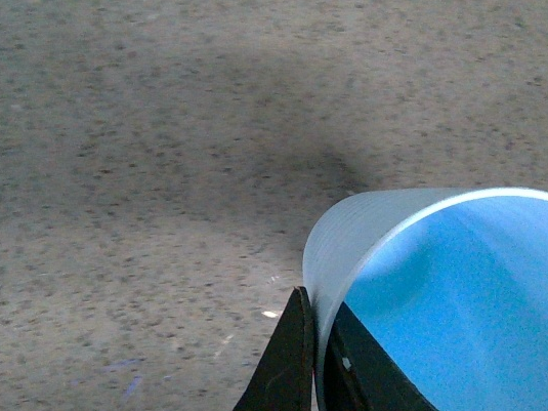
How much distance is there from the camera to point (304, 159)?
19.7cm

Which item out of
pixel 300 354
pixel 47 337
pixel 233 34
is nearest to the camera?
pixel 300 354

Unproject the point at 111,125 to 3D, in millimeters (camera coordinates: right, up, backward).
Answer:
(-72, 35, -182)

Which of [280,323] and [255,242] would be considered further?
[255,242]

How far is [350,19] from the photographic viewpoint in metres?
0.209

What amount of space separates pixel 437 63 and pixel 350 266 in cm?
17.6

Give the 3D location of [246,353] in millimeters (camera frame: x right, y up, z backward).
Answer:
(-13, -68, -185)

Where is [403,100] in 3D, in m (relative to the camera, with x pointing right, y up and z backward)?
(0.066, 0.053, -0.210)

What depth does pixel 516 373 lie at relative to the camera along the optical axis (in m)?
0.115

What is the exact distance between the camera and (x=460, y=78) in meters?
0.216

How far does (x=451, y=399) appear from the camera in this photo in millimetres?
122

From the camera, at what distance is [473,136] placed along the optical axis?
0.214 metres

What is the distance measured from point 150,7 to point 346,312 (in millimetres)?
170

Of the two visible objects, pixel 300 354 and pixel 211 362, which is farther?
pixel 211 362

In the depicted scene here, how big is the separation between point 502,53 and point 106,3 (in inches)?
7.99

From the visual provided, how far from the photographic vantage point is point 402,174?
20.6 centimetres

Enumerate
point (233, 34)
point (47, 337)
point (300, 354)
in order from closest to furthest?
point (300, 354) < point (47, 337) < point (233, 34)

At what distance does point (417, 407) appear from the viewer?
0.063m

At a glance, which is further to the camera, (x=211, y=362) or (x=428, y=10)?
(x=428, y=10)

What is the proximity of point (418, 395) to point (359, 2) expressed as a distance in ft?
0.652

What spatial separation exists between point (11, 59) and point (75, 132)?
4.0cm

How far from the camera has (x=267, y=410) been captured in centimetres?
6.2

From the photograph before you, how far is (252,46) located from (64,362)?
16.5 cm
